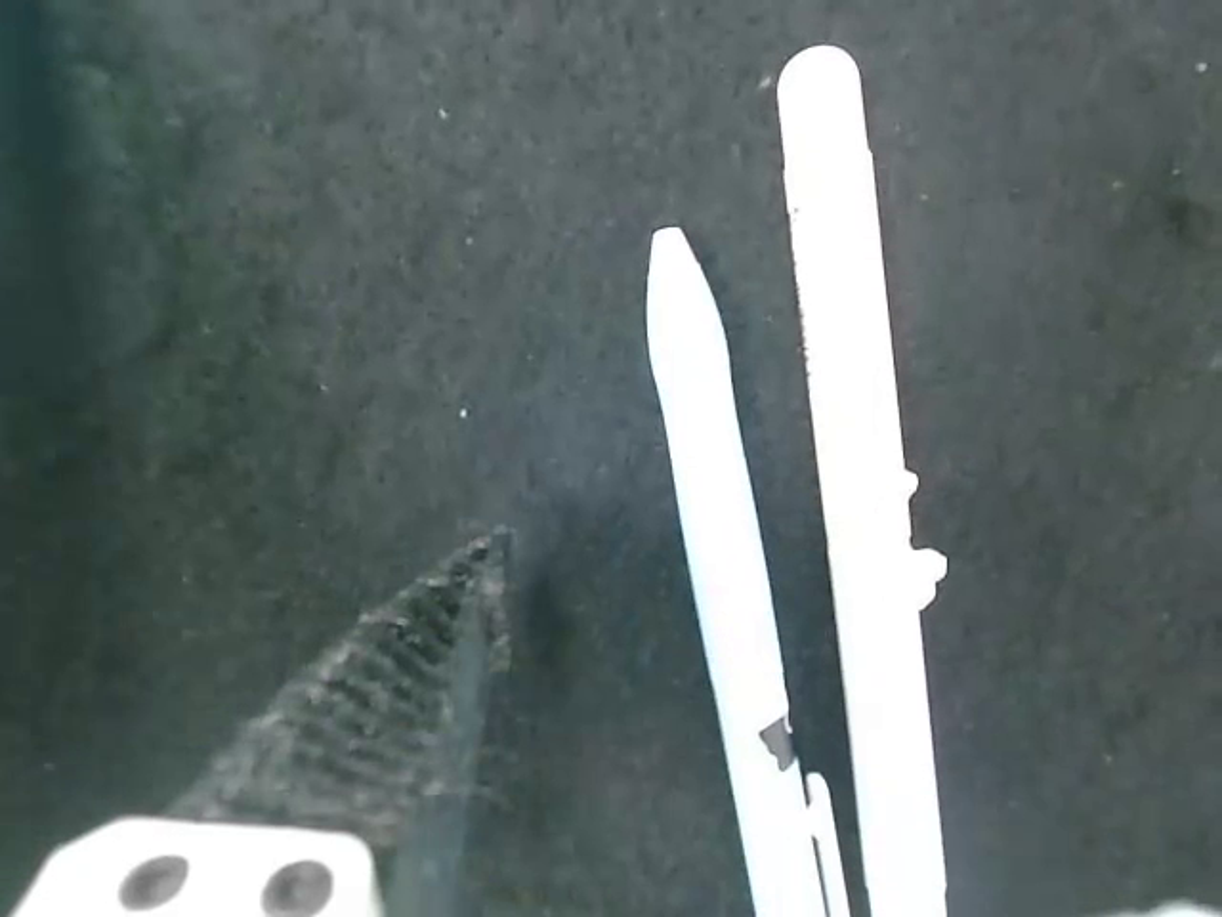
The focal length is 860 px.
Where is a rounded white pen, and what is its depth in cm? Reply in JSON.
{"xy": [850, 383], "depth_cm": 13.5}
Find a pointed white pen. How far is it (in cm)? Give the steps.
Pixel: (711, 518)
Edge pixels: (691, 581), (766, 568)
Apparent span = sqrt((766 - 691)^2 + (581 - 568)^2) = 76 px
True span: about 1.2 cm
Distance = focal length * true span / apparent span = 860 * 1.2 / 76 = 13.6 cm
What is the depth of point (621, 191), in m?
0.133
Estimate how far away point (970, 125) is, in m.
0.135
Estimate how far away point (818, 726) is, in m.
0.142
